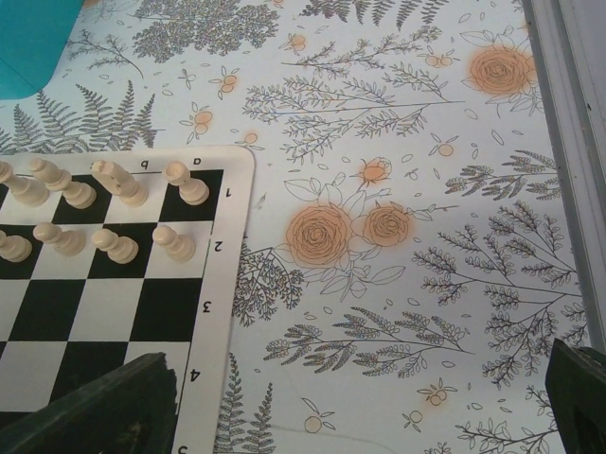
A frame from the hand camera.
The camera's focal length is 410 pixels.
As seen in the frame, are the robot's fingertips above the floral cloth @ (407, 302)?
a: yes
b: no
b
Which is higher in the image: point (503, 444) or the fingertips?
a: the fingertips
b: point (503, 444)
a
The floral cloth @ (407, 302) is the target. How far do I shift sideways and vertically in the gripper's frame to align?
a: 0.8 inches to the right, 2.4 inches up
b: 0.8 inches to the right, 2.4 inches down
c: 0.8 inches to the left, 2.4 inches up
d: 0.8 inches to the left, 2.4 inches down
b
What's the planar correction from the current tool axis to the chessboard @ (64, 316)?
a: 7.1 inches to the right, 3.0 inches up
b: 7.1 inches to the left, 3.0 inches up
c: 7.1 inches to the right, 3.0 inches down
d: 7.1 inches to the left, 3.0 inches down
d
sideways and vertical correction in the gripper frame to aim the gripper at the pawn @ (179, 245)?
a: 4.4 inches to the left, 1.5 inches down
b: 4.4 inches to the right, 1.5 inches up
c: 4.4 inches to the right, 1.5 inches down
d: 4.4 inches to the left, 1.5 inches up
a
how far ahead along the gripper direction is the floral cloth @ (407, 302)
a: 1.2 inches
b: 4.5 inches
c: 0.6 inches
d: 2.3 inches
b
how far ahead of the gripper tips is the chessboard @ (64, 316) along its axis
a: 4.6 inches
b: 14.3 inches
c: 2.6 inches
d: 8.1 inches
a
